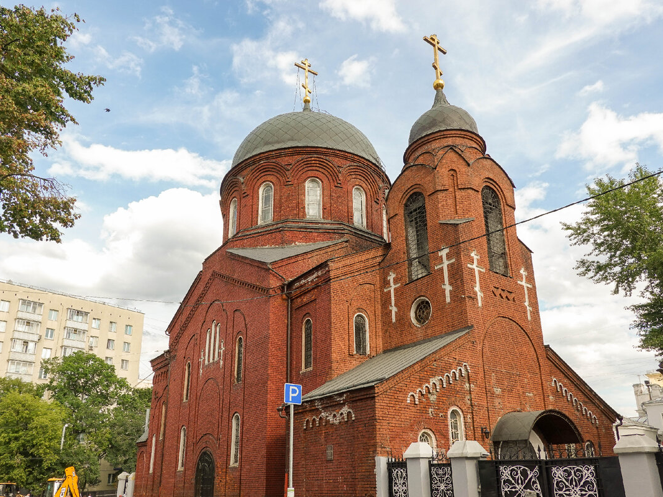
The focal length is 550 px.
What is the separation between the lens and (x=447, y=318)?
14.4m

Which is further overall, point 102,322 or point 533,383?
point 102,322

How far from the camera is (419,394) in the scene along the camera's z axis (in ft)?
40.0

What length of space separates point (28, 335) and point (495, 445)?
153 feet

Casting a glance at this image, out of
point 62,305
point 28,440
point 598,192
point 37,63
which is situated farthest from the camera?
point 62,305

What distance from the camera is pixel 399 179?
17.3 m

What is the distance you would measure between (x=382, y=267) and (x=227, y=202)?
385 inches

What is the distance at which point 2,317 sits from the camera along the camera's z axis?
155ft

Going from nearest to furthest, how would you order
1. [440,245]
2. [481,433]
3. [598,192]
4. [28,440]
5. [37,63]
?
[37,63], [481,433], [440,245], [598,192], [28,440]

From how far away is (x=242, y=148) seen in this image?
24577 mm

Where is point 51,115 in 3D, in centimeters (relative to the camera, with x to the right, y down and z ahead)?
(-541, -257, 1068)

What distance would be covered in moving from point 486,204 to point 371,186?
7716 mm

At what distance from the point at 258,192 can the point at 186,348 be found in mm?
6988

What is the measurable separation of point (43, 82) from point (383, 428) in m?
9.33

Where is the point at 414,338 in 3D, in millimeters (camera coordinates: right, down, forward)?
(2309, 2488, 15257)

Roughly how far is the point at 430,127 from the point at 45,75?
1097 centimetres

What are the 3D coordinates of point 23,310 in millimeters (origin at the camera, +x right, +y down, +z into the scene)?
(-27041, 5479, 48578)

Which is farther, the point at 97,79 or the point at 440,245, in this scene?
the point at 440,245

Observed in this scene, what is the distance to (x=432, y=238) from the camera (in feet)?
51.0

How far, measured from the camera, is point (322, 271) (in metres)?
15.9

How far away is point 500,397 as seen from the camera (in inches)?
537

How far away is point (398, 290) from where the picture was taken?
53.3ft

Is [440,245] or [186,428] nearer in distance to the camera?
[440,245]
